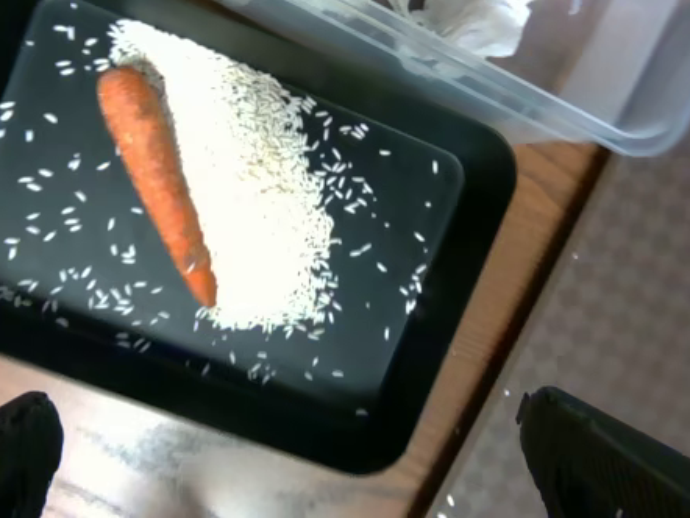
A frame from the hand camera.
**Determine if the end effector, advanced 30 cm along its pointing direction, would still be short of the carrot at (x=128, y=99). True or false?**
false

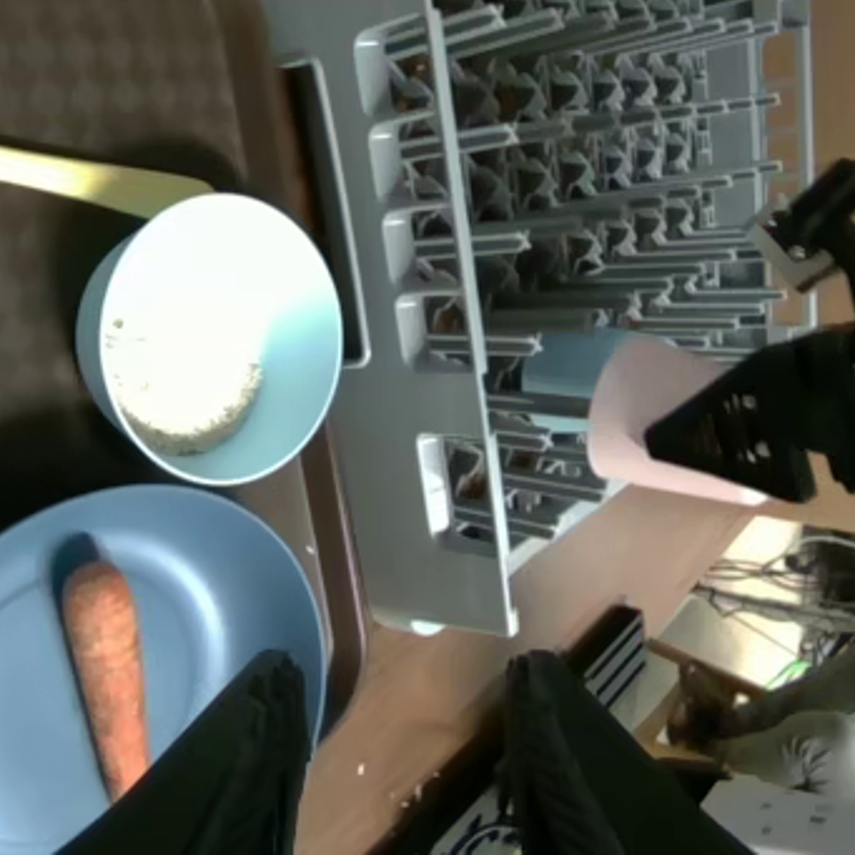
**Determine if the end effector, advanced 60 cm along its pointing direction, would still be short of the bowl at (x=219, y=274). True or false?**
false

